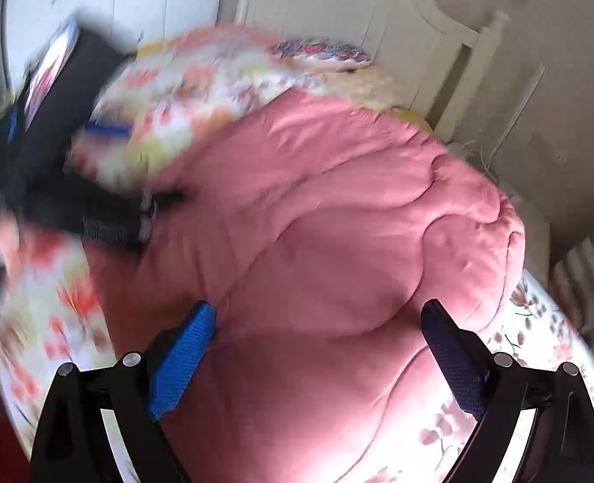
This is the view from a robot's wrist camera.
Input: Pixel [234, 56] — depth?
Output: It's roughly 16 inches from the lens.
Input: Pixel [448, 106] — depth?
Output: It's roughly 30 inches from the lens.
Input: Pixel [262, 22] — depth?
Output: It's roughly 47 inches from the lens.
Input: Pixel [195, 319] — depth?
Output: It's roughly 4 inches from the lens.
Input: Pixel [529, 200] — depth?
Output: It's roughly 27 inches from the lens.
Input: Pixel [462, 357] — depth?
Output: It's roughly 3 inches from the lens.
